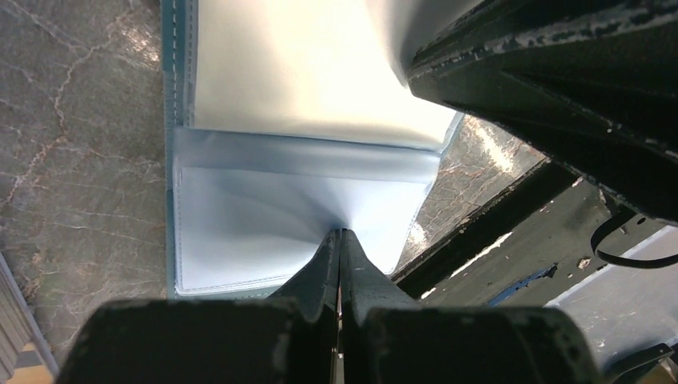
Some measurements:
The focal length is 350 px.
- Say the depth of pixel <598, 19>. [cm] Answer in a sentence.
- Relative to the camera, pixel <598, 19> sits at a depth of 5.3 cm.
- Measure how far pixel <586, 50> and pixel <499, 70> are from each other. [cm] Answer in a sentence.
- The actual distance between pixel <586, 50> and pixel <499, 70> is close to 2.0 cm.
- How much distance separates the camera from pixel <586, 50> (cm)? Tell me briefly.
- The range from the camera to pixel <586, 50> is 6.2 cm.
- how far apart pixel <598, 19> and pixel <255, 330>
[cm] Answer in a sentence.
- A string stretched from pixel <598, 19> to pixel <255, 330> would measure 6.5 cm.
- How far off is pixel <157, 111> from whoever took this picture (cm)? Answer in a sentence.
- The distance from the camera to pixel <157, 111> comes out to 10.4 cm.
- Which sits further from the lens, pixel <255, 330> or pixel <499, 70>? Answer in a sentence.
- Looking at pixel <499, 70> and pixel <255, 330>, the one further back is pixel <499, 70>.
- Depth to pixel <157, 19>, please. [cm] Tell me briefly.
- The depth of pixel <157, 19> is 8.9 cm.
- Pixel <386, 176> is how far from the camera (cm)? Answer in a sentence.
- Relative to the camera, pixel <386, 176> sits at a depth of 13.4 cm.
